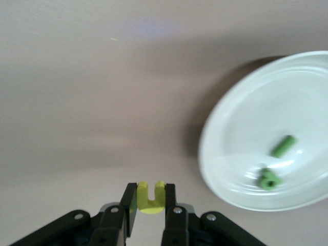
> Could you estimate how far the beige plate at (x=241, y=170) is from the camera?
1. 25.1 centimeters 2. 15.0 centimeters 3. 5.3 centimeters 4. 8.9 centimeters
1
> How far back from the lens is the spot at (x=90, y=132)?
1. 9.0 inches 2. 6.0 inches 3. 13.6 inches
1
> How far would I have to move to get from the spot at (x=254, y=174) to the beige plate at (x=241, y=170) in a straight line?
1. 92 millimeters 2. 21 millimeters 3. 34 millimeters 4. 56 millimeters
2
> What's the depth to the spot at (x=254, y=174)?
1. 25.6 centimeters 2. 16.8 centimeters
1
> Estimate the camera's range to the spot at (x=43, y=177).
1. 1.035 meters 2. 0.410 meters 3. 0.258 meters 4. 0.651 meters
3
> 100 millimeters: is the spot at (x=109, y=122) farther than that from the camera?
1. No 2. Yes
2
